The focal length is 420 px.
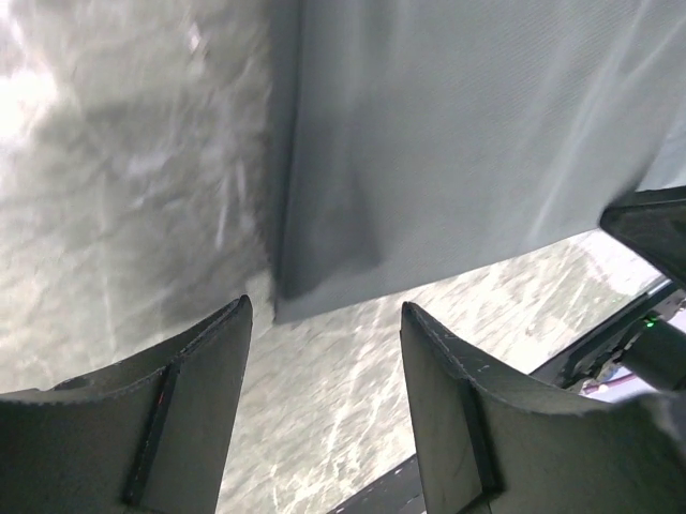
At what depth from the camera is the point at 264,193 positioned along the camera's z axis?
13.8cm

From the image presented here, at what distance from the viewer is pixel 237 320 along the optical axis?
0.132 m

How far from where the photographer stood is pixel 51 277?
4.60 inches

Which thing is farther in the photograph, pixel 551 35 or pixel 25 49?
pixel 551 35

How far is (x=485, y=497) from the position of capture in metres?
0.069

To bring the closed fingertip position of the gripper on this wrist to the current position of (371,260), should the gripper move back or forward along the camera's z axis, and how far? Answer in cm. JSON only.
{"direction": "forward", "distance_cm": 3.2}

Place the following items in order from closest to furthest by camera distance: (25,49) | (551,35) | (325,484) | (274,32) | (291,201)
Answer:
(25,49) → (274,32) → (291,201) → (551,35) → (325,484)

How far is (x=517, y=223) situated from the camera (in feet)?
0.731

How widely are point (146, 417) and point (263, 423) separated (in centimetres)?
14.1

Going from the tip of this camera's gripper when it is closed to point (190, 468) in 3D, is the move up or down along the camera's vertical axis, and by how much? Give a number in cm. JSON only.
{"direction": "down", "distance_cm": 2.9}

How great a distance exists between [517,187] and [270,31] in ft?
0.470

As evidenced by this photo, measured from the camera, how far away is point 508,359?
0.323m

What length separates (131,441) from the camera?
68mm

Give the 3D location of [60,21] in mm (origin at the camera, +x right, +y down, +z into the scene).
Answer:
(-61, -52, 90)

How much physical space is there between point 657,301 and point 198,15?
1.639ft

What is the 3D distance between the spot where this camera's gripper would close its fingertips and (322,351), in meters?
0.055

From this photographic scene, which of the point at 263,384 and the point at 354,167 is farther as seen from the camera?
the point at 263,384

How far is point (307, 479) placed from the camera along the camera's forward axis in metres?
0.257

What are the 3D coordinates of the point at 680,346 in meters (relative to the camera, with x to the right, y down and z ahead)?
(0.321, 0.082, 0.393)

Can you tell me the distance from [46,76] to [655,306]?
524 millimetres

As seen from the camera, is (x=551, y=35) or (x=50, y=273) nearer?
(x=50, y=273)

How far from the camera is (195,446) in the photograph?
0.316 ft

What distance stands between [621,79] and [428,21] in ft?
0.435

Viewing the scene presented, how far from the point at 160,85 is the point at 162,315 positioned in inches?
2.93

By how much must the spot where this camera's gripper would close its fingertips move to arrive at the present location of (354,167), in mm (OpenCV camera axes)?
(11, -51, 2)

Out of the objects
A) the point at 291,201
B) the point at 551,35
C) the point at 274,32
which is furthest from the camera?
the point at 551,35

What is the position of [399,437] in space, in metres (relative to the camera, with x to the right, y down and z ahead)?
(0.041, 0.125, 0.294)
